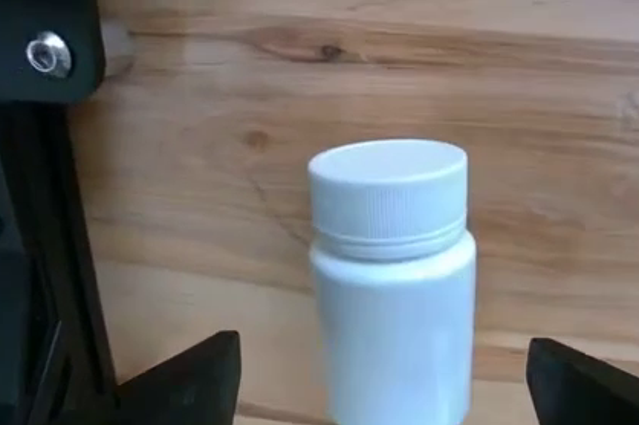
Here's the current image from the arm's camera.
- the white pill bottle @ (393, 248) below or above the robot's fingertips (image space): Above.
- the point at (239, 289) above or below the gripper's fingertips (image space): Above.
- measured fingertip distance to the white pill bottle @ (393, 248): 1.0 inches.
